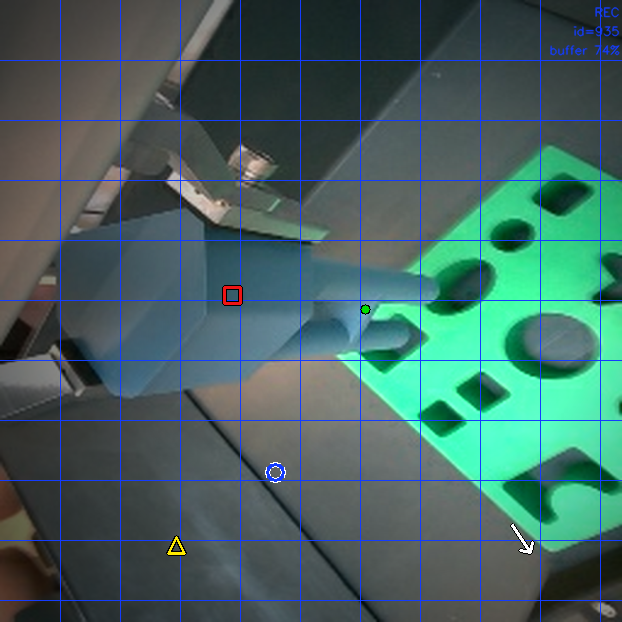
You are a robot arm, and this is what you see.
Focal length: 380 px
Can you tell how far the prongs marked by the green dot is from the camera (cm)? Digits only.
19.7
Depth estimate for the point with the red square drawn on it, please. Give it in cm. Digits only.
12.4
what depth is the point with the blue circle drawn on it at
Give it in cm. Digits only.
49.1
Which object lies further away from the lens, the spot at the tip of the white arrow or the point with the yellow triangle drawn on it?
point with the yellow triangle drawn on it
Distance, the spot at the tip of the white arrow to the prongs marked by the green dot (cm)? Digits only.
30.6
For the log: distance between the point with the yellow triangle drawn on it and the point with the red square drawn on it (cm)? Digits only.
45.7
